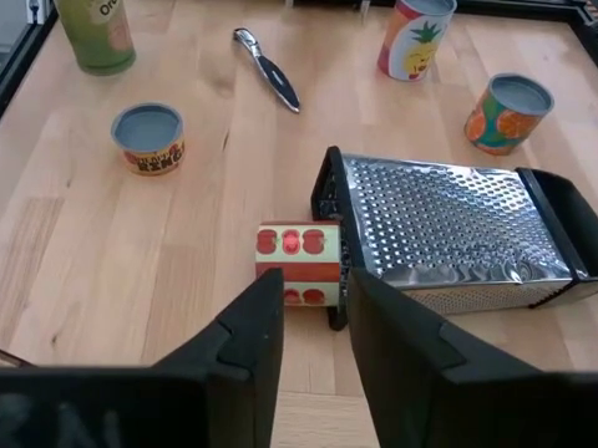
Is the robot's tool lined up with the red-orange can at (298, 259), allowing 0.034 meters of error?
no
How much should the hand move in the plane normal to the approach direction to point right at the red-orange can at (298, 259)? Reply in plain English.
To center the red-orange can at (298, 259) on the tool axis, the gripper moves 0.3 centimeters to the right and 6.4 centimeters down.
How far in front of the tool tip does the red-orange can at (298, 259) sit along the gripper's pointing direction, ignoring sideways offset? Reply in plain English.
The axial distance from the jaws to the red-orange can at (298, 259) is 15.2 centimeters.
